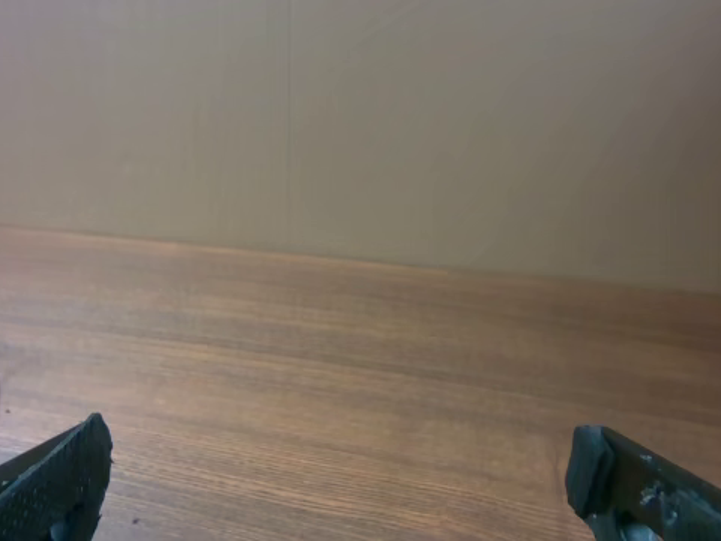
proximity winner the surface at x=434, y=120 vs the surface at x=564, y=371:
The surface at x=564, y=371.
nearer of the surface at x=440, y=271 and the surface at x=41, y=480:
The surface at x=41, y=480.
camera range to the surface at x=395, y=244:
0.626 metres.
